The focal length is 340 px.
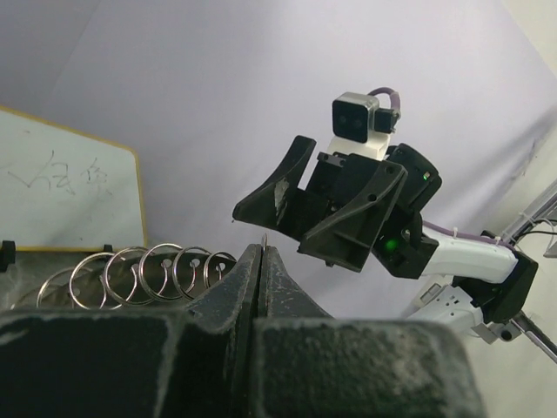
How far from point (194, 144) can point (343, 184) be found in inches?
19.38

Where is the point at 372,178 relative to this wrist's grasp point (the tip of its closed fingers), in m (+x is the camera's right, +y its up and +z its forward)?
(0.082, 0.047, 0.149)

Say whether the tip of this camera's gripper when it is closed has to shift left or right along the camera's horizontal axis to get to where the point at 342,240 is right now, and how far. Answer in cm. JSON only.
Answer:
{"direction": "right", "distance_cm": 5.2}

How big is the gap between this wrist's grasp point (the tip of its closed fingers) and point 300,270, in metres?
0.72

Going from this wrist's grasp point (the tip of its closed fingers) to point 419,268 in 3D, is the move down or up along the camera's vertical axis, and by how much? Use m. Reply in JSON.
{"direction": "down", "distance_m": 0.053}

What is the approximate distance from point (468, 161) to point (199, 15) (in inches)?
27.05

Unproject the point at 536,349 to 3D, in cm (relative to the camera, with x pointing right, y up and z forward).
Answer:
(91.7, -49.0, 119.4)

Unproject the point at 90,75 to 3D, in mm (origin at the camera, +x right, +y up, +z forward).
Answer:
(-377, 275, 682)

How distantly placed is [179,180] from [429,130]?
1.910 feet

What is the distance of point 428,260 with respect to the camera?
429 mm

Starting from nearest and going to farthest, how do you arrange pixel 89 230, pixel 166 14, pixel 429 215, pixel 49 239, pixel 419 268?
1. pixel 419 268
2. pixel 49 239
3. pixel 89 230
4. pixel 166 14
5. pixel 429 215

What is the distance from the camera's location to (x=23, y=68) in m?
0.59

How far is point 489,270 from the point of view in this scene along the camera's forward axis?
501 millimetres

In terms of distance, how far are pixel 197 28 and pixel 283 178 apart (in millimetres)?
507

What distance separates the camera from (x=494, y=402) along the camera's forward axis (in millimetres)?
1258

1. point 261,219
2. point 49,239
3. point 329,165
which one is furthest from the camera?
point 49,239

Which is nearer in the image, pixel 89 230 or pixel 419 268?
pixel 419 268

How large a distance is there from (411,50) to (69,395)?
837 mm

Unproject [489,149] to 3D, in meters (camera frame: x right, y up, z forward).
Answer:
(0.511, 0.149, 0.815)

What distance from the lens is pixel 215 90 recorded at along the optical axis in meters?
0.71

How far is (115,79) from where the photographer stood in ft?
2.25

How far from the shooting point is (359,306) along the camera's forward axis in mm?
899

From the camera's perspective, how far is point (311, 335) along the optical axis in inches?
1.31

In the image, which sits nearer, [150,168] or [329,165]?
[329,165]

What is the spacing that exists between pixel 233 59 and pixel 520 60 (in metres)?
0.64

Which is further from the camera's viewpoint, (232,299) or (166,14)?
(166,14)

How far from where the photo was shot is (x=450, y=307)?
1.816 feet
